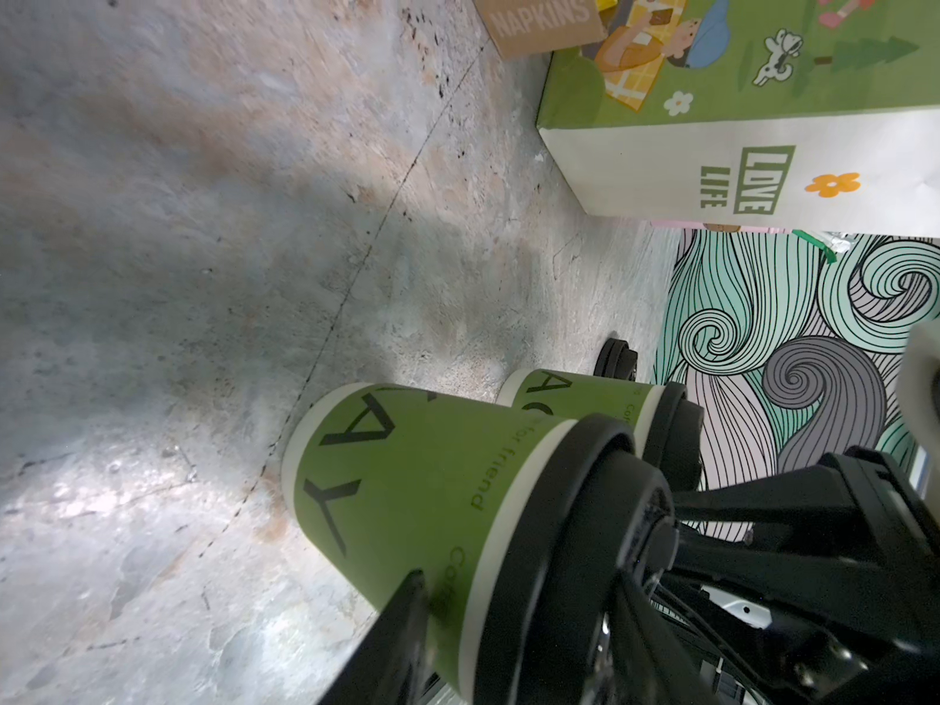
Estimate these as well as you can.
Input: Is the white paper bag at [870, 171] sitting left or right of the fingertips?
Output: right
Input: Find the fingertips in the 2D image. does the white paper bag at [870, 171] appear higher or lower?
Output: higher
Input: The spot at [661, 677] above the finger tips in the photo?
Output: no
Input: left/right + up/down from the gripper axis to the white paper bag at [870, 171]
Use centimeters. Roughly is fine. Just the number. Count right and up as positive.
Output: 19, 8
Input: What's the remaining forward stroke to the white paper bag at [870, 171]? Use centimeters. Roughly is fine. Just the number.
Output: 16
